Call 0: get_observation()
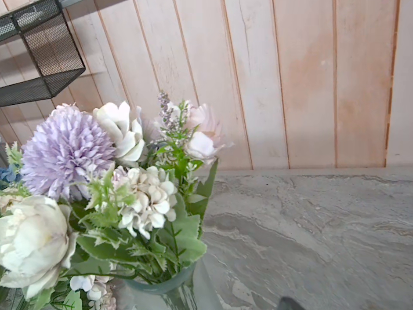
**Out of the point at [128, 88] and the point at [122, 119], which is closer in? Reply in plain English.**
The point at [122, 119] is nearer.

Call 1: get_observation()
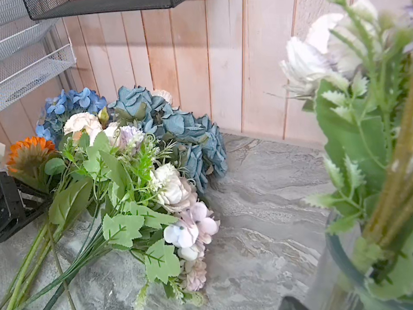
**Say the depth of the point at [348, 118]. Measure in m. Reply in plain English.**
Somewhere near 0.145 m.

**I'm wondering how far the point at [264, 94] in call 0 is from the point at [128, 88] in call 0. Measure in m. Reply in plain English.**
Roughly 0.257 m.

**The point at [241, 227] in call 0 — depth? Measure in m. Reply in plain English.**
It's roughly 0.496 m from the lens.

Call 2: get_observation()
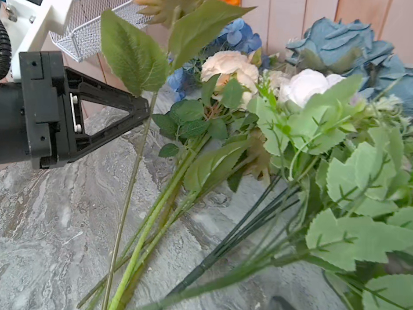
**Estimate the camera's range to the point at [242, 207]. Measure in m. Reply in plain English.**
I'd say 0.381 m.

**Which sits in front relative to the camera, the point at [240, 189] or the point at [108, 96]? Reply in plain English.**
The point at [108, 96] is nearer the lens.

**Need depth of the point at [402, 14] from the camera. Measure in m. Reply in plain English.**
It's about 0.482 m away.

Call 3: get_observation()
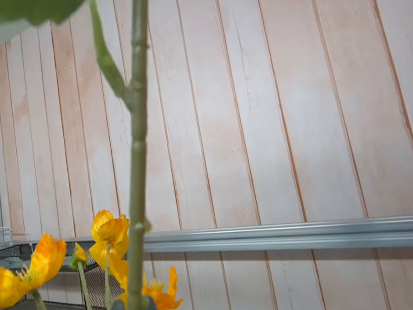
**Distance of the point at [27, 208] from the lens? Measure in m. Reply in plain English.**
Depth: 0.718 m.

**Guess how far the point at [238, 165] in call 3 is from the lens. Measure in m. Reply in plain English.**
Its depth is about 0.540 m.

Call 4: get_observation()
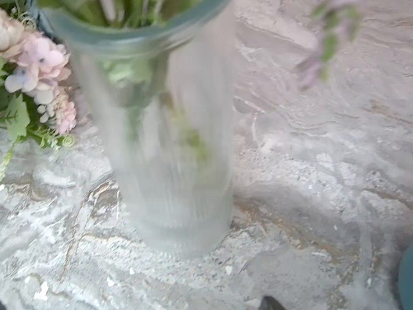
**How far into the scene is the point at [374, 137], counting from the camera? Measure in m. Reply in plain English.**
About 0.298 m from the camera.

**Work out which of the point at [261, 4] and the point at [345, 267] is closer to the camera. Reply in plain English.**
The closer one is the point at [345, 267].

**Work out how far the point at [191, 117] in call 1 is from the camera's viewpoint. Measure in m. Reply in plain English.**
Approximately 0.456 m.

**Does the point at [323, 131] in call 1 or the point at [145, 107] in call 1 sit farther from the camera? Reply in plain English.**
The point at [145, 107] in call 1.

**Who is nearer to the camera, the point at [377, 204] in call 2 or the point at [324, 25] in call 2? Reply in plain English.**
The point at [377, 204] in call 2 is in front.

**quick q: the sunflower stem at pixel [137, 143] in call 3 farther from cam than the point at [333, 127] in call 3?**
no

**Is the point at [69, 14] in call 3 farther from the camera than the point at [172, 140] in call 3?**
no

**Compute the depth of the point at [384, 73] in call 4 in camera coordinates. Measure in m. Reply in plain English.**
Maybe 0.332 m.

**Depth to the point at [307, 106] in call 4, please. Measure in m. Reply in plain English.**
Roughly 0.314 m.

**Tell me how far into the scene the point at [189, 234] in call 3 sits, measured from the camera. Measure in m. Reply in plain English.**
Somewhere near 0.515 m.

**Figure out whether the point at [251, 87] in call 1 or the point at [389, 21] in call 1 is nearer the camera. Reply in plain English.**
The point at [389, 21] in call 1, by the look of it.

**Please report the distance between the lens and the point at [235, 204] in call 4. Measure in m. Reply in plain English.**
About 0.265 m from the camera.

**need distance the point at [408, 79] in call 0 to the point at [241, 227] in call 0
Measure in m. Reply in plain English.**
roughly 0.300 m

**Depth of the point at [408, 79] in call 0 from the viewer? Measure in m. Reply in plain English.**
The camera is 0.492 m from the point at [408, 79] in call 0.

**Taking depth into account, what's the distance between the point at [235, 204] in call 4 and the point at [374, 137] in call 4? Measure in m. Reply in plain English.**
About 0.132 m, straight-line.

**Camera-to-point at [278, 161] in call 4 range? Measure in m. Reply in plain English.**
Roughly 0.286 m from the viewpoint.

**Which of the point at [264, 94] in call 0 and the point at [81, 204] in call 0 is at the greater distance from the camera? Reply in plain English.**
The point at [264, 94] in call 0, it's more distant.

